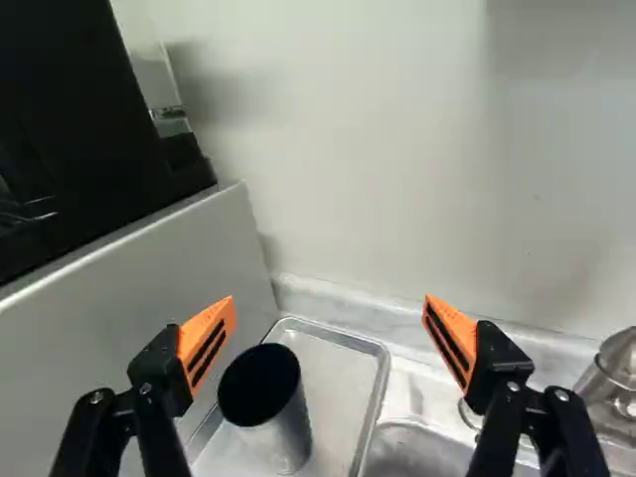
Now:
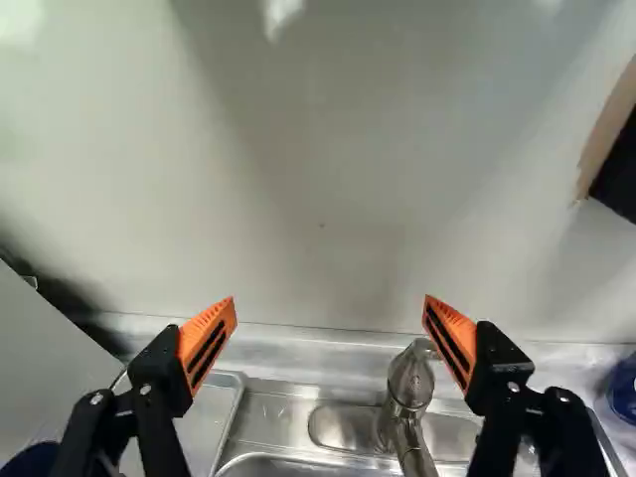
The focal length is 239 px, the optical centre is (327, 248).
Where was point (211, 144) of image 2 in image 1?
[460, 116]
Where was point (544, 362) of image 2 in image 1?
out of view
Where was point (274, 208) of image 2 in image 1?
[493, 178]
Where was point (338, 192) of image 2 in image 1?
[570, 165]
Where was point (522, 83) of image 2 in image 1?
out of view
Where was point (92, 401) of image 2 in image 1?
on the gripper
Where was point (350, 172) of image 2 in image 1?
[592, 146]
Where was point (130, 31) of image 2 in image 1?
[437, 24]
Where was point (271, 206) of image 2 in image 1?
[491, 176]
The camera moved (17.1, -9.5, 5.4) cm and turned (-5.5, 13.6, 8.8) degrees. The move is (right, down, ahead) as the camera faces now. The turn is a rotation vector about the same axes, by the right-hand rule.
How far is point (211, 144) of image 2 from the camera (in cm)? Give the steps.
Same point in image 1: (460, 116)
Lens distortion: small
With the camera's turn undone = (460, 116) rotated by (5.5, -13.6, -8.8) degrees = (377, 83)
Disparity in x = 377 − 211 = 166 px
Pixels from centre = 377 − 327 = 50 px
Depth = (focal length × move right − pixels from centre × move ahead) ÷ disparity = (239 × 17.1 − 50 × 5.4) ÷ 166 = (4086.9 − 270) ÷ 166 = 3816.9 ÷ 166 = 23.0 cm
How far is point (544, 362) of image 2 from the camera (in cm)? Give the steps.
Same point in image 1: out of view, so can't triangulate
Estimated depth ≈ 34.3 cm
